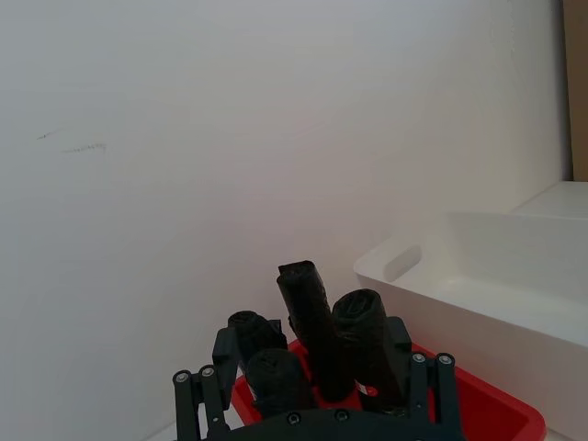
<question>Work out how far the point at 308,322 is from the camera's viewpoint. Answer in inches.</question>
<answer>Approximately 14.6 inches.</answer>
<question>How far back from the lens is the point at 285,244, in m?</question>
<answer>Approximately 0.500 metres.</answer>
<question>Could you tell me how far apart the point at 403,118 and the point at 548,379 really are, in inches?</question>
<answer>Approximately 16.2 inches.</answer>
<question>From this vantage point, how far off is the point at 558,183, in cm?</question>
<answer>Approximately 81.6 centimetres.</answer>
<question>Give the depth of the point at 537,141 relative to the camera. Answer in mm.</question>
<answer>Approximately 763 millimetres.</answer>
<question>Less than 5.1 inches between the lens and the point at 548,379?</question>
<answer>No.</answer>
